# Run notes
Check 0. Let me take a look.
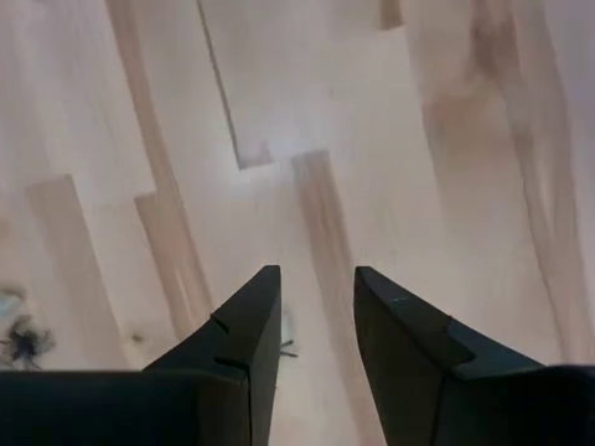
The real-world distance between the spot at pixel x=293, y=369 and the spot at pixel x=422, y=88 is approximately 14.8 cm.
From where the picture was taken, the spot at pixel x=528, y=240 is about 18.3 cm away.
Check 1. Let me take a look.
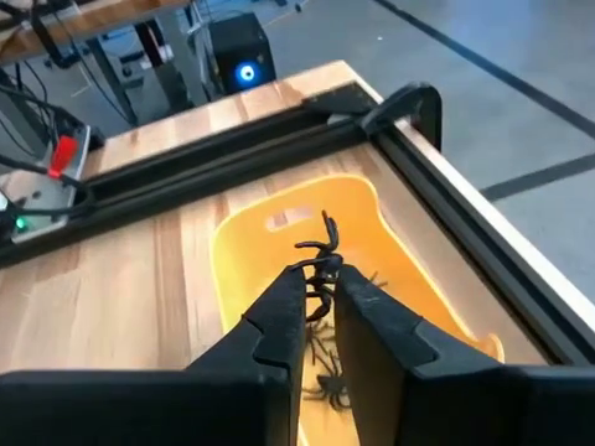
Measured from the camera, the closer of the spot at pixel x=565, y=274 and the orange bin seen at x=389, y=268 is the orange bin seen at x=389, y=268.
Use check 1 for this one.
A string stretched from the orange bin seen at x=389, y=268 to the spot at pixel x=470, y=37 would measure 252.8 cm.
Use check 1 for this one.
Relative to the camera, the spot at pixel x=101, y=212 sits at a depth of 35.7 cm.
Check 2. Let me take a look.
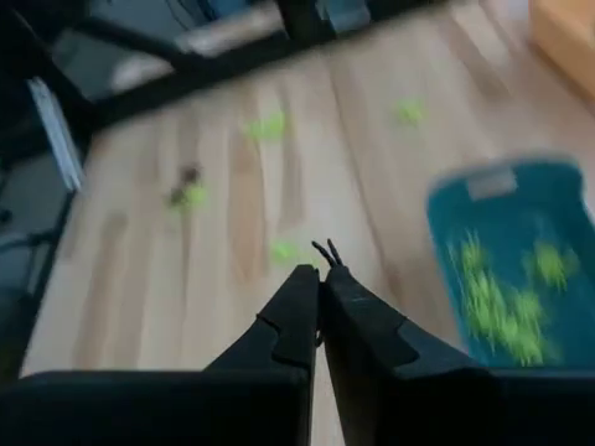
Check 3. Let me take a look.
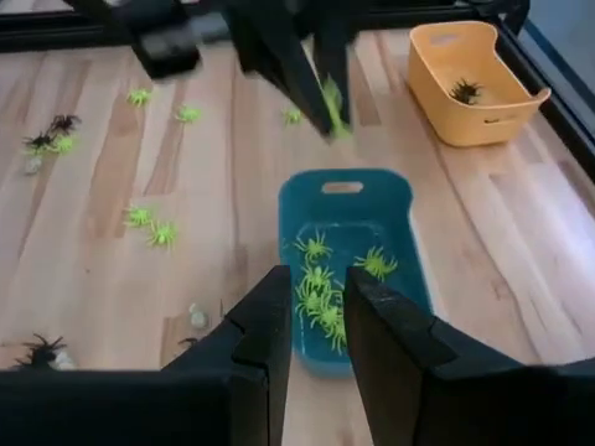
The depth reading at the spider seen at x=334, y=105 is 20.1 cm.
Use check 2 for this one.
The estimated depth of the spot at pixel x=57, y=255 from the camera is 48.4 cm.
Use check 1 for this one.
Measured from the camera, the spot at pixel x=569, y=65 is 189.8 cm away.
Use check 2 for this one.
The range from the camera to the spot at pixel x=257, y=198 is 42.9 cm.
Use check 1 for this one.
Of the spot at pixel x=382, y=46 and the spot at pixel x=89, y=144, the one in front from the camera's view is the spot at pixel x=89, y=144.
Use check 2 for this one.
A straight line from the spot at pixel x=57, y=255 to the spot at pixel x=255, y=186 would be 26.4 cm long.
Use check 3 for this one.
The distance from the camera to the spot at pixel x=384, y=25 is 56.8 cm.
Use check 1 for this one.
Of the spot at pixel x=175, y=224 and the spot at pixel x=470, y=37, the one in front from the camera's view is the spot at pixel x=175, y=224.
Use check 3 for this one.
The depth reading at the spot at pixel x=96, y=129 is 44.2 cm.
